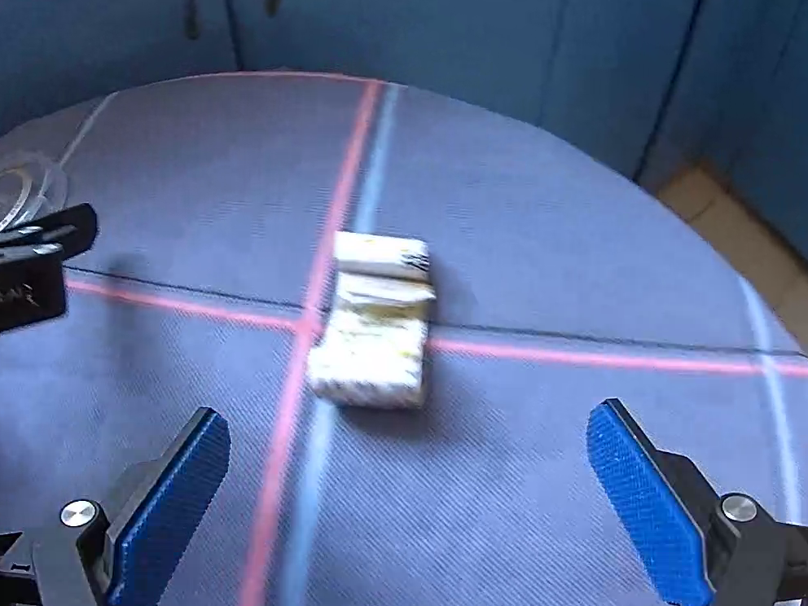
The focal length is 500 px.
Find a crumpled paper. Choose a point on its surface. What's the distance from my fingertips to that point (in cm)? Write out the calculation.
Where the fingertips would meet: pixel (412, 407), depth ≈ 12.9 cm
Crumpled paper: pixel (375, 326), depth ≈ 15.0 cm
Ahead = object depth − fingertip depth = 15.0 − 12.9 = 2.1 cm
Right of the fingertips ≈ -1.1 cm
Down from the fingertips ≈ -2.0 cm
Distance = √(ahead² + right² + down²) = √(2.1² + (-1.1)² + (-2.0)²) = 3.1 cm
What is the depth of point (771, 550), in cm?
5.3
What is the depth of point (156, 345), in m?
0.157
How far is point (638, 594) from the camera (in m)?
0.110
